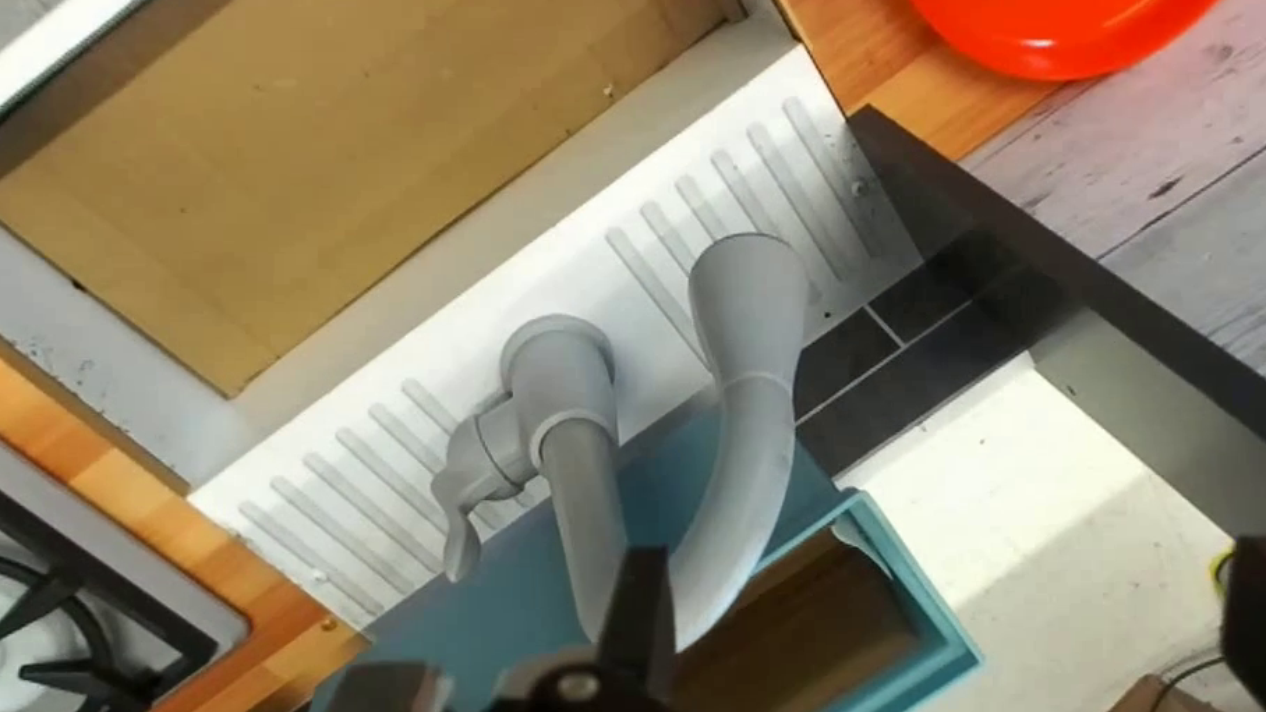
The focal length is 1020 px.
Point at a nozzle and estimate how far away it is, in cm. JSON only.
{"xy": [756, 428], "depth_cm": 26.8}
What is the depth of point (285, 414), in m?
0.446
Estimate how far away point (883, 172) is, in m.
0.428
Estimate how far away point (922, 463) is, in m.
0.407
